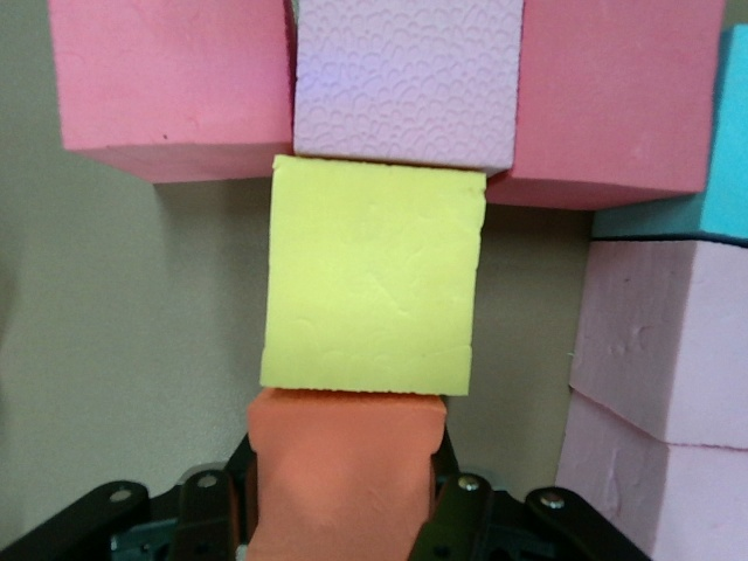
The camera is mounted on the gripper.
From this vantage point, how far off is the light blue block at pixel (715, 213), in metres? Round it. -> About 0.13 meters.
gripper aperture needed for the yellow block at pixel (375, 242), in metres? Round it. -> About 0.06 meters.
